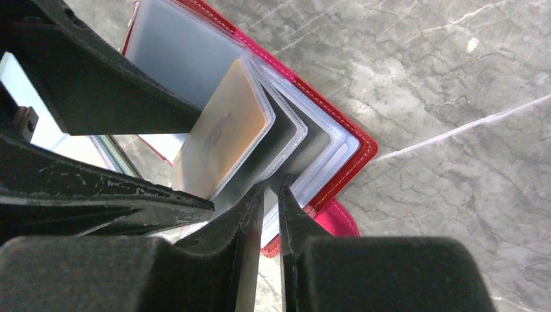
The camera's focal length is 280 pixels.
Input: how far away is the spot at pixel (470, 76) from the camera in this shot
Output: 12.5 cm
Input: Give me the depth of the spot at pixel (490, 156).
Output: 13.1 cm
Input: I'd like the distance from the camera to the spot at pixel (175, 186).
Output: 16.9 cm
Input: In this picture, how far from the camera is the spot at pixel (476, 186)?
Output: 13.7 cm
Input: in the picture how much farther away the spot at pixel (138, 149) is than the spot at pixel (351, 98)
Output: 6.4 cm
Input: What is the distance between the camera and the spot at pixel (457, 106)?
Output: 13.0 cm
